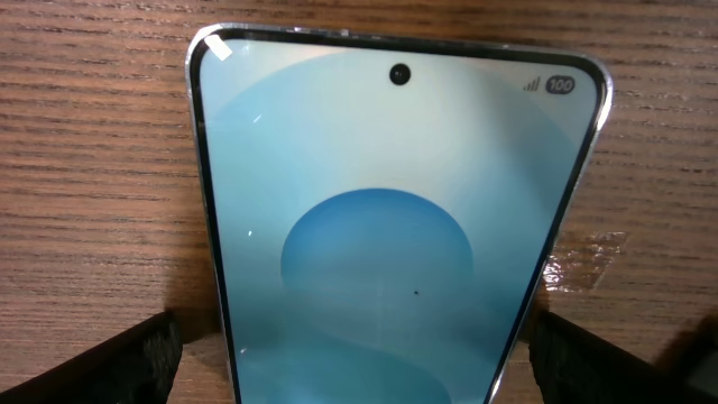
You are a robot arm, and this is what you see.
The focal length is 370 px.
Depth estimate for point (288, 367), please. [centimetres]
about 9.6 cm
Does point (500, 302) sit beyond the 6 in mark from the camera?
no
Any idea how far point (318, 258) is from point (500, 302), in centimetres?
about 4.5 cm
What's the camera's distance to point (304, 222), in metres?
about 0.075 m
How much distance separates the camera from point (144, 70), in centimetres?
about 6.9 cm
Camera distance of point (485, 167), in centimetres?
about 6.9 cm
